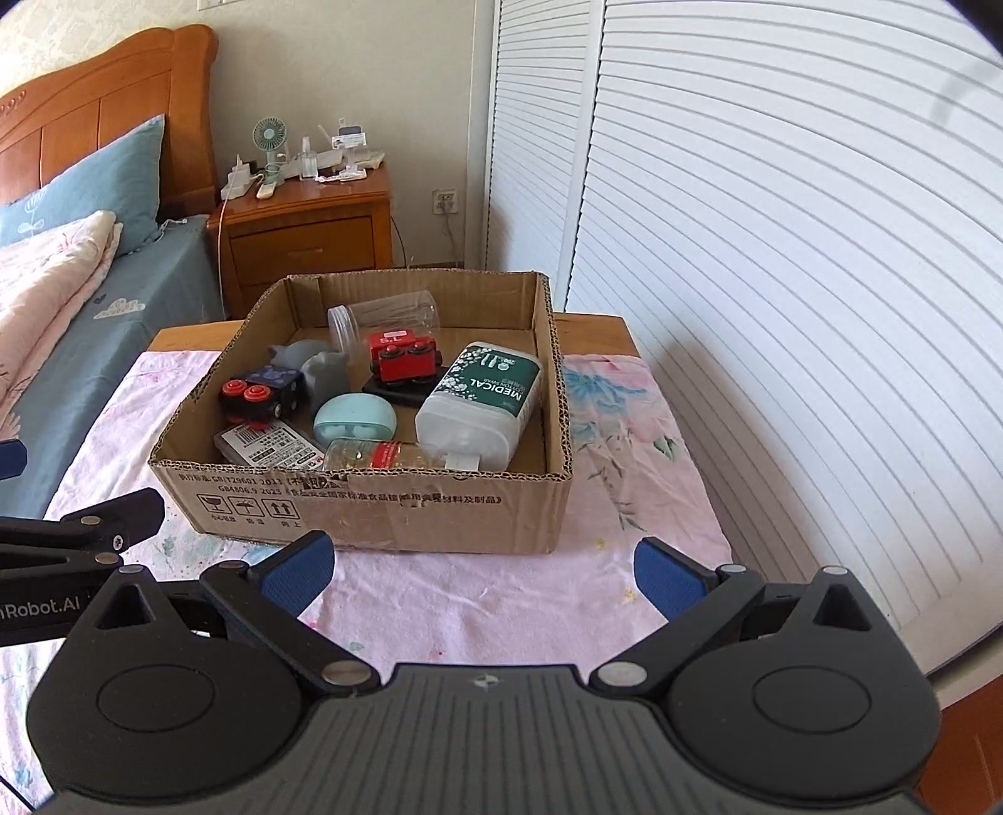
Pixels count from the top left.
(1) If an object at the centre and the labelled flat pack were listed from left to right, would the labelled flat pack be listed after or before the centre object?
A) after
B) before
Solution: B) before
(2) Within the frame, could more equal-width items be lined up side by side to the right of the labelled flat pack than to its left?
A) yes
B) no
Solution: A) yes
